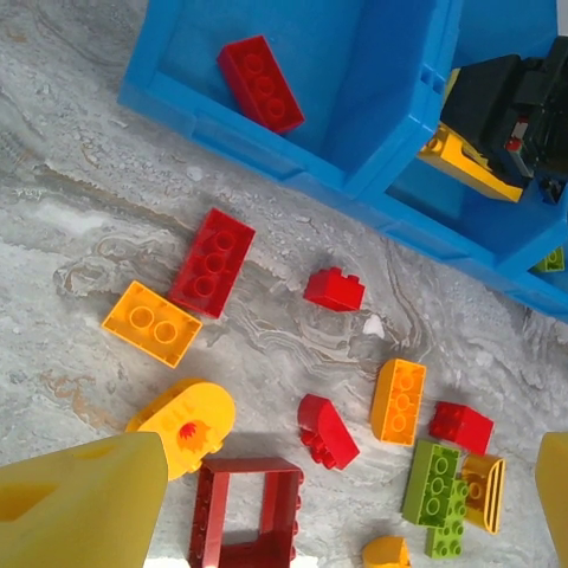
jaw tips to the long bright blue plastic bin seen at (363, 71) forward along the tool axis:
31.2 centimetres.
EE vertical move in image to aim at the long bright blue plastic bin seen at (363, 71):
Up.
